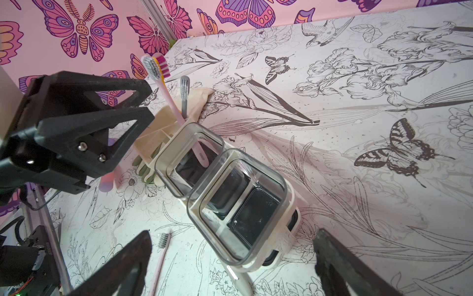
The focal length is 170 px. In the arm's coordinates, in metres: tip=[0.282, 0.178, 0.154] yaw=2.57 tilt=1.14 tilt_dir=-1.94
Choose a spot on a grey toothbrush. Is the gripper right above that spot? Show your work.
Grey toothbrush: at (186, 90)
Going straight down, the gripper lands at: (257, 250)
Error right in the picture ~ -0.055 m
Error up in the picture ~ 0.143 m
Picture right, in the arm's axes = (cos(yaw), sin(yaw)) = (cos(2.57), sin(2.57)) = (-0.841, 0.541)
Picture up, in the arm's axes = (-sin(yaw), cos(yaw)) = (-0.541, -0.841)
Move = error right * picture right + error up * picture up = -0.055 * (-0.841, 0.541) + 0.143 * (-0.541, -0.841) = (-0.031, -0.150) m
Target = tip + move = (0.282, 0.178) + (-0.031, -0.150) = (0.251, 0.028) m
Distance to move = sqrt((-0.031)**2 + (-0.150)**2) = 0.153 m
Lined up (within 0.02 m)? 0.153 >= 0.02, so no
